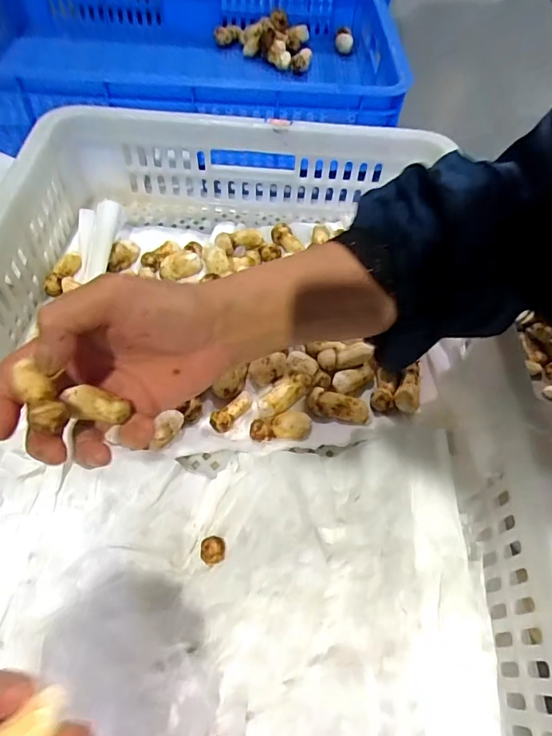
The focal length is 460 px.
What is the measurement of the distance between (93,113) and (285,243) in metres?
0.224

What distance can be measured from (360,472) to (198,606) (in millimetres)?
147

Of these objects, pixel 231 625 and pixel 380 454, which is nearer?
pixel 231 625

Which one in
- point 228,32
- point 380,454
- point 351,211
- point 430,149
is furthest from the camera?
point 228,32

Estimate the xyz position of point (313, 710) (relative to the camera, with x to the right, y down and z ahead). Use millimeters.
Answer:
(22, 204, 275)

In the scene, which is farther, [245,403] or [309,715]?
[245,403]

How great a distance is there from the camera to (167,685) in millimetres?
271

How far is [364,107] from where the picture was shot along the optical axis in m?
0.523

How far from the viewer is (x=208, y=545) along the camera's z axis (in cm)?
32.1

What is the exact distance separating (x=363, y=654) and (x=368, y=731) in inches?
1.51

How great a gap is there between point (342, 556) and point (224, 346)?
0.170 m

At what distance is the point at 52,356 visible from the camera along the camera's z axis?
0.218 metres

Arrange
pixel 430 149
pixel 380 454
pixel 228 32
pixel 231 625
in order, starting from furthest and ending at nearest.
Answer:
pixel 228 32 → pixel 430 149 → pixel 380 454 → pixel 231 625

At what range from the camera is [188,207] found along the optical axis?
0.523 meters

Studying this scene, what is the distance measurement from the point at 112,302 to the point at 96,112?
0.328 metres

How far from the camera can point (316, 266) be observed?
0.262m

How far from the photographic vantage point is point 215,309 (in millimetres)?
250

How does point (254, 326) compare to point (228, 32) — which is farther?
point (228, 32)

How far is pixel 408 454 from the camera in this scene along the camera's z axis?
1.129 ft

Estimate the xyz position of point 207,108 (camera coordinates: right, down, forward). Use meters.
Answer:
(-0.078, -0.291, 0.521)

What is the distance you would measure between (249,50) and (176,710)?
825 mm

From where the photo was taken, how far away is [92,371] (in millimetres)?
266

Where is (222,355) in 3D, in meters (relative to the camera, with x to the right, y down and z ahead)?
(-0.030, -0.007, 0.263)
